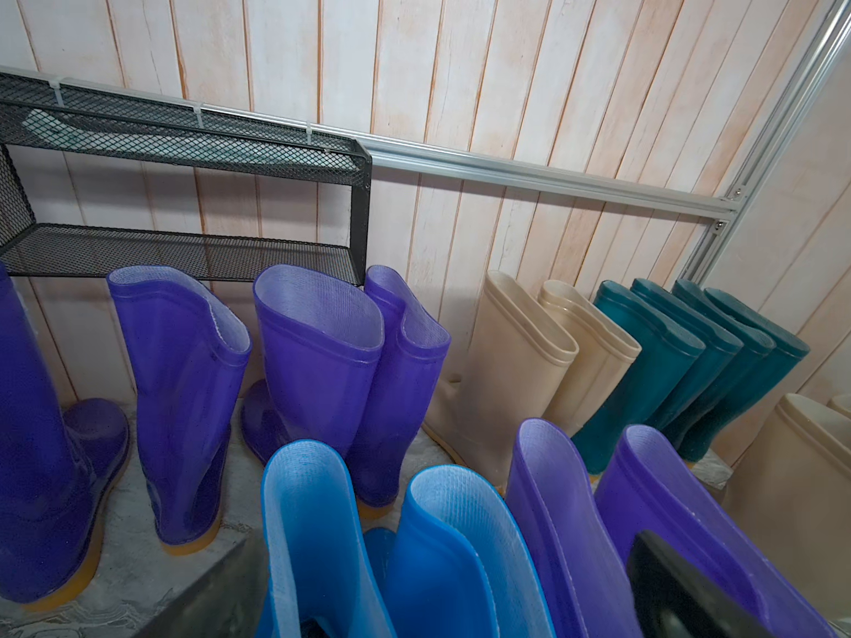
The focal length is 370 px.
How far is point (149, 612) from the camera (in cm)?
35.7
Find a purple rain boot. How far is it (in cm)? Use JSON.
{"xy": [25, 467], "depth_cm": 29.3}
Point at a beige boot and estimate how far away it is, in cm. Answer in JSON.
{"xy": [522, 350], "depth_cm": 40.3}
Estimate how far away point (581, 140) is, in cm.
57.5
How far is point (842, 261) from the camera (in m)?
0.593
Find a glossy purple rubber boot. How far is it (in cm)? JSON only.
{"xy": [651, 494], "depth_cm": 24.9}
